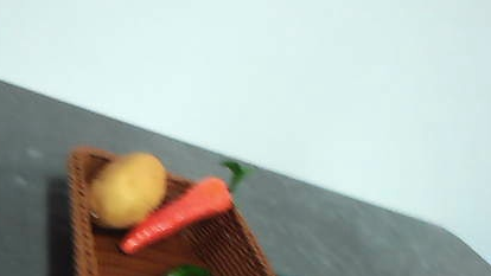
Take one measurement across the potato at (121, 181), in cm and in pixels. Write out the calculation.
True size ≈ 6.1 cm
Edge pixels: (111, 162), (142, 218)
Size in pixels = sqrt((142 - 111)^2 + (218 - 162)^2) = 64 px
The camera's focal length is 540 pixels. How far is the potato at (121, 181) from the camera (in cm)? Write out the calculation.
Depth = focal length * true size / size in pixels = 540 * 6.1 / 64 = 51.5 cm
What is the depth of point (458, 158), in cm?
106.9
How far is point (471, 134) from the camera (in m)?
1.041
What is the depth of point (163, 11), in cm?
76.4
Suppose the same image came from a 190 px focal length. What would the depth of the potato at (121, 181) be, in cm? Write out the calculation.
Depth = focal length * true size / size in pixels = 190 * 6.1 / 64 = 18.1 cm
